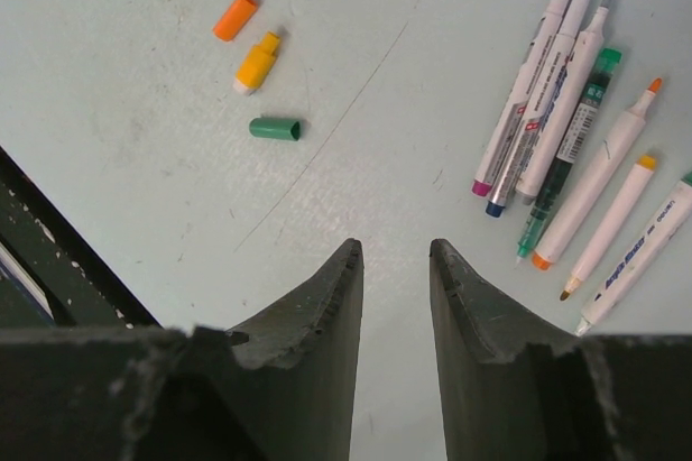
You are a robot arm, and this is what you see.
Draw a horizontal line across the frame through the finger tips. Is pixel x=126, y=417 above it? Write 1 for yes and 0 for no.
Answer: 0.
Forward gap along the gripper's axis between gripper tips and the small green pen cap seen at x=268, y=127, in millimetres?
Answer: Estimated 138 millimeters.
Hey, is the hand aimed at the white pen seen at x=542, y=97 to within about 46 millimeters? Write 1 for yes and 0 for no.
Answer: 0
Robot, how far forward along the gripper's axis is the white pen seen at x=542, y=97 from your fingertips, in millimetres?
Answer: Looks like 112 millimeters.
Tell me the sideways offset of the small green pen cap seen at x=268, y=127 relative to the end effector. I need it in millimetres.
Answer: Something like 78 millimeters left.
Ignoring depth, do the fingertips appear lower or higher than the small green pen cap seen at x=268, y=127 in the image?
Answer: In the image, the fingertips appear lower than the small green pen cap seen at x=268, y=127.
